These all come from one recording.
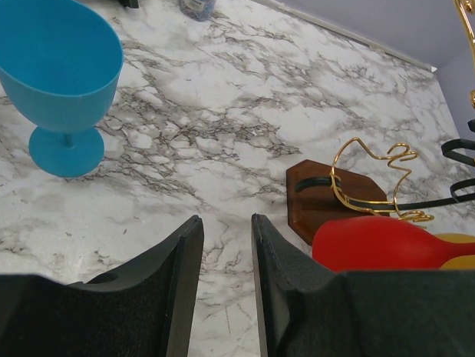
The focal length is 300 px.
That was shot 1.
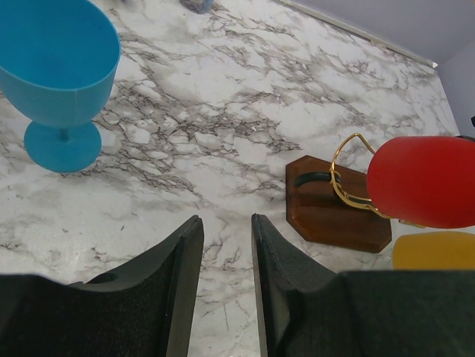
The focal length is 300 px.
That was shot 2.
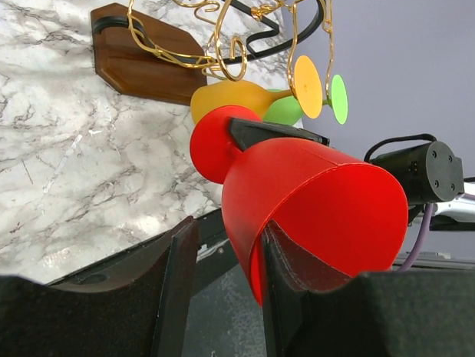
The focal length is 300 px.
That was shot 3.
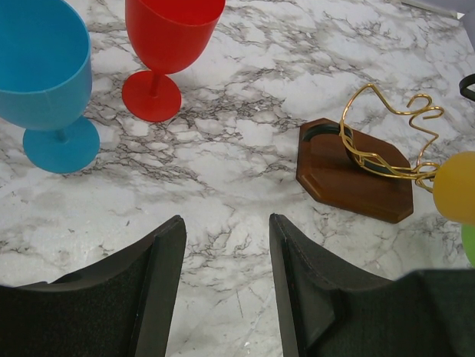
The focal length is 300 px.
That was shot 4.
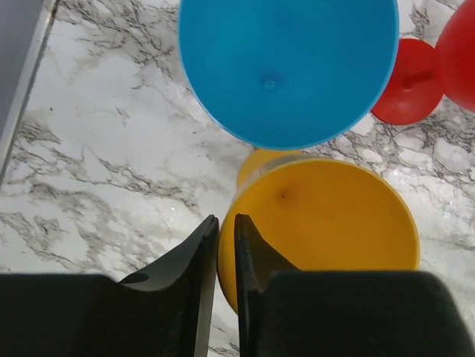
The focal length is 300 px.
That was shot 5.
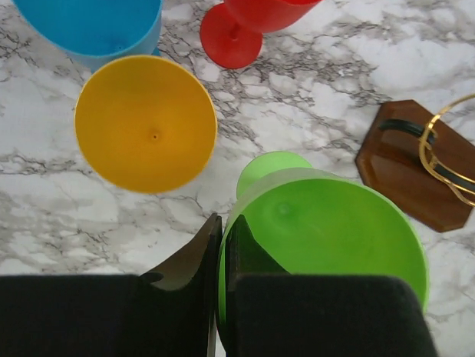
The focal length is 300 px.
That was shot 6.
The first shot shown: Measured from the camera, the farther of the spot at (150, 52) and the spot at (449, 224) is the spot at (449, 224).
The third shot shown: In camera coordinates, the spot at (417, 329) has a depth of 0.029 metres.
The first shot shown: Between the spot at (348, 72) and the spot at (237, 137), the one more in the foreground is the spot at (237, 137).
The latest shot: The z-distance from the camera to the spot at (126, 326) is 0.030 metres.
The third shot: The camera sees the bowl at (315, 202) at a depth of 0.203 metres.
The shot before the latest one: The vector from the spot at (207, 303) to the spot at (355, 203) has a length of 0.077 metres.
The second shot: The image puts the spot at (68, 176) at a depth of 0.325 metres.
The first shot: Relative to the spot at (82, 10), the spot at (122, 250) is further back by 0.105 metres.
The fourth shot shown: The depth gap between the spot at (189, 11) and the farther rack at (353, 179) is 0.154 metres.
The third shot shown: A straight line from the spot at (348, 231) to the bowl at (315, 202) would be 0.028 metres long.
